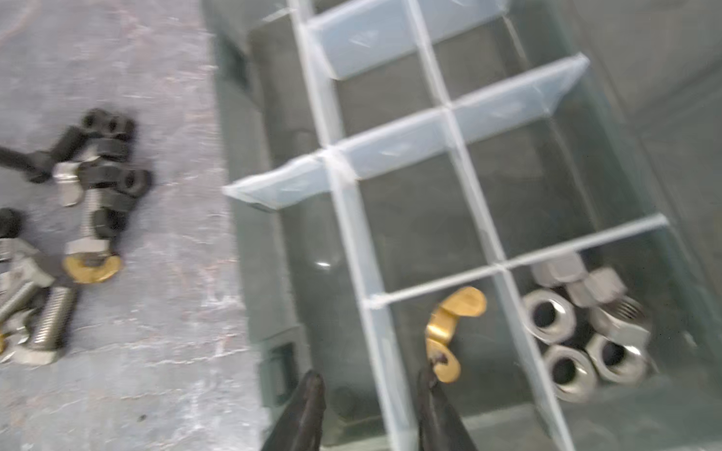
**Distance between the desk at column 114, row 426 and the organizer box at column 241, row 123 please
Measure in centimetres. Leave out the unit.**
21.5

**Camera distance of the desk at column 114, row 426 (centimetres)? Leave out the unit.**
24.1

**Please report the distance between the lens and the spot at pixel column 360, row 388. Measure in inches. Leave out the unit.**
7.9

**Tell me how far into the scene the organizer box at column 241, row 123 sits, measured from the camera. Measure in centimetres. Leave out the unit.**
21.6

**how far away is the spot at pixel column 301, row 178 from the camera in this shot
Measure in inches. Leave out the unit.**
7.4

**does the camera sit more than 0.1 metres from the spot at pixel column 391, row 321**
yes

